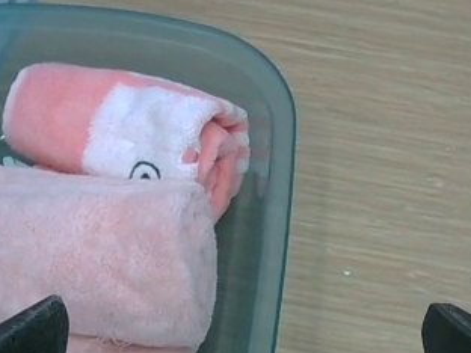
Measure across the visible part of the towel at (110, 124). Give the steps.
True size ≈ 15.0 cm
Endpoints: (7, 94), (246, 165)
Apparent size = √((246 - 7)² + (165 - 94)²) = 249 px
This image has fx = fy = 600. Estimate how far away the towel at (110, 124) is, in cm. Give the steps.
Distance = focal length × true size / apparent size = 600 × 15.0 / 249 = 36.1 cm
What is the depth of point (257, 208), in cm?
39.2
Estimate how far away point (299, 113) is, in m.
0.435
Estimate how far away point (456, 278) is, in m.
0.377
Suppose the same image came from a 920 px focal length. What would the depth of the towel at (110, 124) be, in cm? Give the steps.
Distance = focal length × true size / apparent size = 920 × 15.0 / 249 = 55.4 cm
